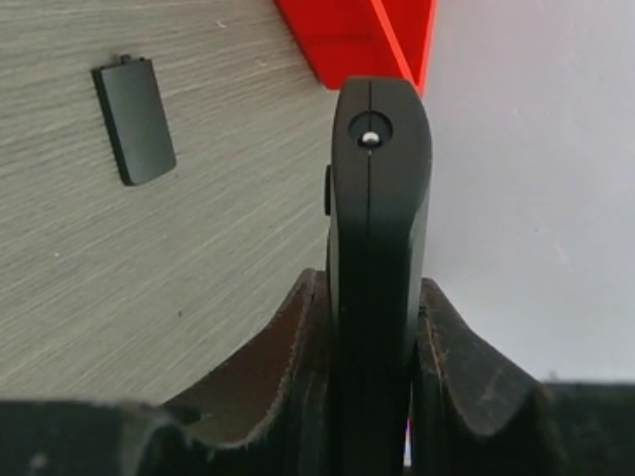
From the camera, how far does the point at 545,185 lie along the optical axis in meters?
0.700

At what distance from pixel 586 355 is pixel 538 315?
0.233 feet

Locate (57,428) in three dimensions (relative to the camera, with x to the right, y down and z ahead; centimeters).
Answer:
(-1.3, 0.9, 3.5)

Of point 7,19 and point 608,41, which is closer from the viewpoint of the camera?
point 7,19

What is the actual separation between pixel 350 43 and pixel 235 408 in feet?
1.393

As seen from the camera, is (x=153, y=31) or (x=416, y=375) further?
(x=153, y=31)

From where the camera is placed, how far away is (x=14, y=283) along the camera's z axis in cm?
27.0

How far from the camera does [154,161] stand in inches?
13.39

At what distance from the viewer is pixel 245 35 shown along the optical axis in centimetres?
42.9

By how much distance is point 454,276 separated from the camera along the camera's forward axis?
0.782m

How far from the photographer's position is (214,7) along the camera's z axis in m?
0.398

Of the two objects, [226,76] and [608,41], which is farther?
[608,41]

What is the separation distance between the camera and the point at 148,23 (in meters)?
0.345

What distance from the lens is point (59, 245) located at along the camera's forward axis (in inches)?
11.43

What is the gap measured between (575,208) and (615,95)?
0.413 ft

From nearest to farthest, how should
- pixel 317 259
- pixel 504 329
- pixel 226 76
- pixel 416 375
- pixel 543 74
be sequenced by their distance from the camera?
pixel 416 375 → pixel 226 76 → pixel 317 259 → pixel 543 74 → pixel 504 329

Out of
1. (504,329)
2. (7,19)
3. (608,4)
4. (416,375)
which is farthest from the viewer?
(504,329)

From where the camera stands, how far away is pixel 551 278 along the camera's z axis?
2.406 feet

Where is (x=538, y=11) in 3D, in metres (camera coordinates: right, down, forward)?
(0.220, -0.226, 0.641)

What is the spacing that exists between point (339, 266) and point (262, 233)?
35.4 cm

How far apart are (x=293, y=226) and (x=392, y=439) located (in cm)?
38.0

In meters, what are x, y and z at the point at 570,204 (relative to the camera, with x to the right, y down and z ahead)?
(0.271, -0.035, 0.696)

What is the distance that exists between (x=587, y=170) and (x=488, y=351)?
64.2 centimetres
